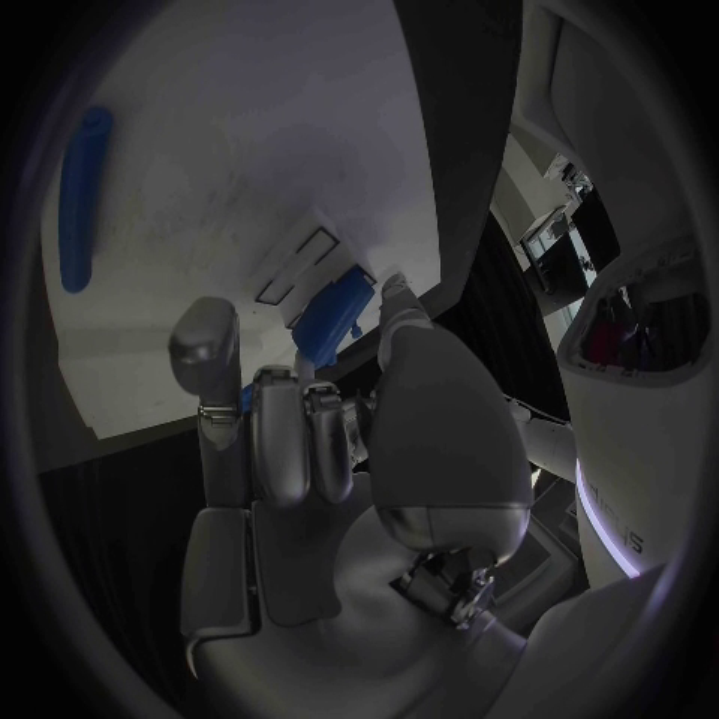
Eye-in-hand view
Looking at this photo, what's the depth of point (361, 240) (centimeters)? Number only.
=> 13.3
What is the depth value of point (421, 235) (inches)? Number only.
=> 6.5
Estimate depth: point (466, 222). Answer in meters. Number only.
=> 0.182
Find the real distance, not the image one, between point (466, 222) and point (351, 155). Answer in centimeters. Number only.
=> 17.1
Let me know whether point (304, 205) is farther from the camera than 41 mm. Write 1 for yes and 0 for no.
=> 1
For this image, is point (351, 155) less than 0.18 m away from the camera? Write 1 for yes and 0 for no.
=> 1
